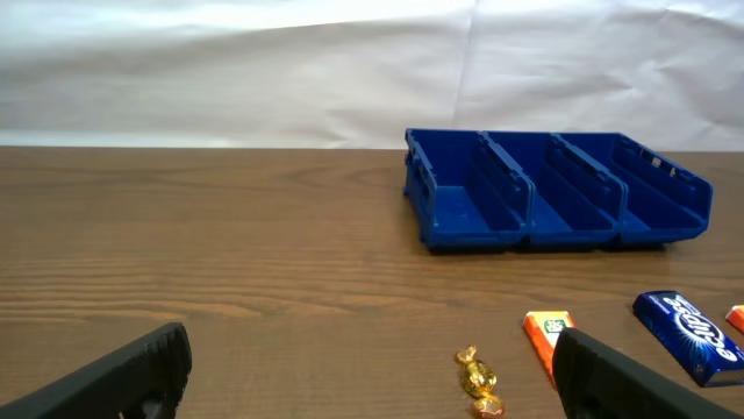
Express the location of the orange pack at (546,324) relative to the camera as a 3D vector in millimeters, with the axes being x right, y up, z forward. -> [148, -93, 306]
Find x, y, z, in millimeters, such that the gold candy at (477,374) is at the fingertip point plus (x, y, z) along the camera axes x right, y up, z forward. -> [82, -84, 177]
